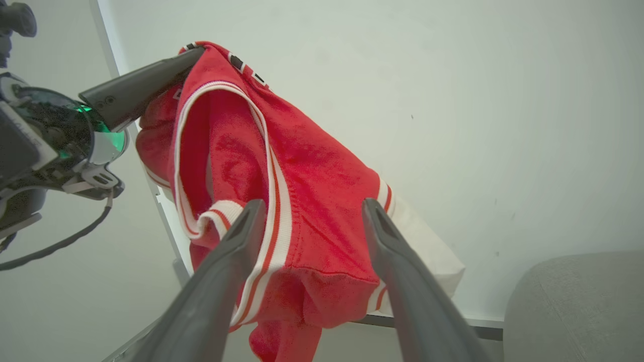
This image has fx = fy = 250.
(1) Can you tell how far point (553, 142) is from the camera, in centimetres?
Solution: About 45 centimetres.
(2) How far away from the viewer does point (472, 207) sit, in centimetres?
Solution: About 54 centimetres.
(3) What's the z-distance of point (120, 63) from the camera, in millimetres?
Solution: About 843 millimetres.
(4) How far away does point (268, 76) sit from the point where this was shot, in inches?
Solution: About 25 inches.
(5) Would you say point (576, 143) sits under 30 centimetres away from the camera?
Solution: No.
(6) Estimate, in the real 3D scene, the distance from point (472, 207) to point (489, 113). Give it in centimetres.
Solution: About 20 centimetres.
